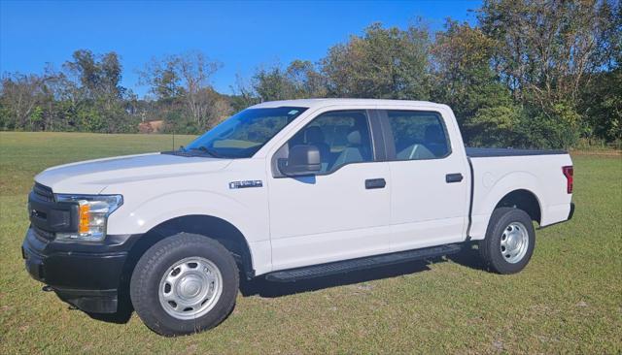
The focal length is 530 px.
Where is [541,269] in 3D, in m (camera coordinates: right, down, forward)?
(2.71, 1.08, 6.25)

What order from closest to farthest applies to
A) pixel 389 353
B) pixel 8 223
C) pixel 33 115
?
1. pixel 389 353
2. pixel 8 223
3. pixel 33 115

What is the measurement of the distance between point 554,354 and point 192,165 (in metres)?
3.17

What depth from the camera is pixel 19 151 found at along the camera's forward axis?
94.6 feet

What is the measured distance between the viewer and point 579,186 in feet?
45.7

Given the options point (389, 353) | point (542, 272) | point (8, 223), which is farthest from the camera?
point (8, 223)

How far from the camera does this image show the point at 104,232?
3930 millimetres

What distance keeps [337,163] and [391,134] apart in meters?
0.66

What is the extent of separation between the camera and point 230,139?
17.2 feet

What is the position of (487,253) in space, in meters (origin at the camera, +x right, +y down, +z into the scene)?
(1.95, 0.85, 5.91)

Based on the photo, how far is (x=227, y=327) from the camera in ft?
14.8

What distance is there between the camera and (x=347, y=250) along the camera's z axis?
493 centimetres

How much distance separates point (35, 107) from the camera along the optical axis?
64.7 m

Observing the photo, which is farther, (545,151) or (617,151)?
(617,151)

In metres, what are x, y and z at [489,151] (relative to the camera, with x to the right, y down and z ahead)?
(2.13, -0.31, 6.36)

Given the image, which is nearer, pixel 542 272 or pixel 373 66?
pixel 542 272

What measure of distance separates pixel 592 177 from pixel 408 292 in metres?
13.3

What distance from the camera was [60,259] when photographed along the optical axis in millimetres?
3924

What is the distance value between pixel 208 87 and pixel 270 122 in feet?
225

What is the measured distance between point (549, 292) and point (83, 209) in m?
4.47

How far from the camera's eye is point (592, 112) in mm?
31797

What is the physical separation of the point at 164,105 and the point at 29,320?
68935 mm
